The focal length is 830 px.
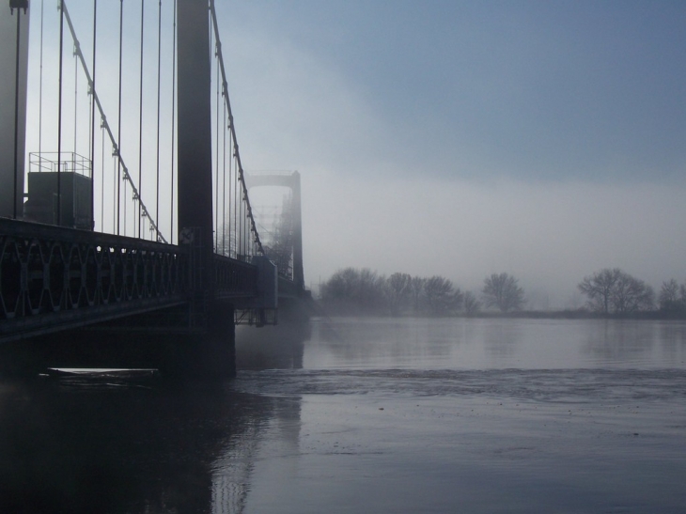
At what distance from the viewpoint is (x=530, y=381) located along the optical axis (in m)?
24.3

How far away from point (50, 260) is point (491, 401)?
1185 centimetres

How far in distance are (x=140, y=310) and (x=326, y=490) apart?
610 cm

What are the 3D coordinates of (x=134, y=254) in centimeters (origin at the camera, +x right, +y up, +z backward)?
(-376, 5, -1493)

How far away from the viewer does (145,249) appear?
611 inches

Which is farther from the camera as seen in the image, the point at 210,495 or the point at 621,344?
the point at 621,344

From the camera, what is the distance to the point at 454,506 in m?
9.48

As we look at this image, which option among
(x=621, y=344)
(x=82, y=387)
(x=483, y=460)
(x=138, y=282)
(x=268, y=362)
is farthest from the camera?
(x=621, y=344)

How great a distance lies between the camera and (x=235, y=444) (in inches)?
526

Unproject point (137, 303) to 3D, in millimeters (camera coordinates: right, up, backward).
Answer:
(-3628, -814, -14609)

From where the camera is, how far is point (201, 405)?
61.2 feet

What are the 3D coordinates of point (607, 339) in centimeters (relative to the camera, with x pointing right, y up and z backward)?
(1796, -562, -5616)

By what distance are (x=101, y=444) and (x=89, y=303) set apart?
9.21ft

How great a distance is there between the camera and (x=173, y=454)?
495 inches

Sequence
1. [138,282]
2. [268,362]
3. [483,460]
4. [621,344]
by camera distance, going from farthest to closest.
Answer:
1. [621,344]
2. [268,362]
3. [138,282]
4. [483,460]

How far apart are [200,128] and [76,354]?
7.46 meters

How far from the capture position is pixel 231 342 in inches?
995

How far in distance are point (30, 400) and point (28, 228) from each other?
10792 mm

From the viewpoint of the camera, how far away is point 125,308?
13.8 metres

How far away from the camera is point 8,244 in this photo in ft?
31.1

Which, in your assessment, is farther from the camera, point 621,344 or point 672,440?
point 621,344

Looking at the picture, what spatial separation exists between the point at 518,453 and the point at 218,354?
1363cm
